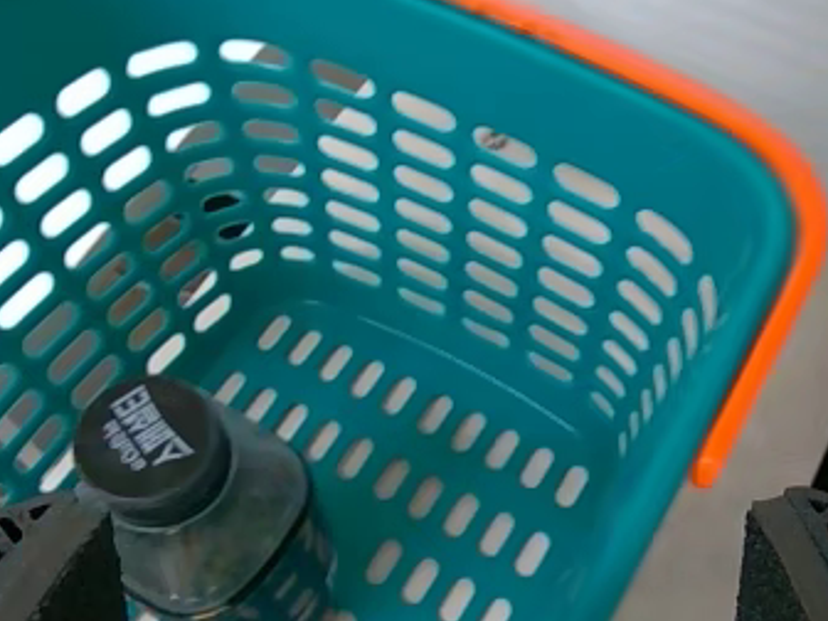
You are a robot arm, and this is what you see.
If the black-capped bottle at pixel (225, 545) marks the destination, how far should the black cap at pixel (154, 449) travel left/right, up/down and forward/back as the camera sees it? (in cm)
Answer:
right 1.2, down 2.9, forward 2.5
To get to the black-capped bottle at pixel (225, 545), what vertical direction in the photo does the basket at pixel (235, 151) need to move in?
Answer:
down
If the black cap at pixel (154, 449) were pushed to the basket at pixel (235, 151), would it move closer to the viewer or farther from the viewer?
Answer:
farther
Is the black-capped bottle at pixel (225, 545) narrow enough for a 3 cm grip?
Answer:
Nope
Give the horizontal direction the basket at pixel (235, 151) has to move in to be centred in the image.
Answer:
right
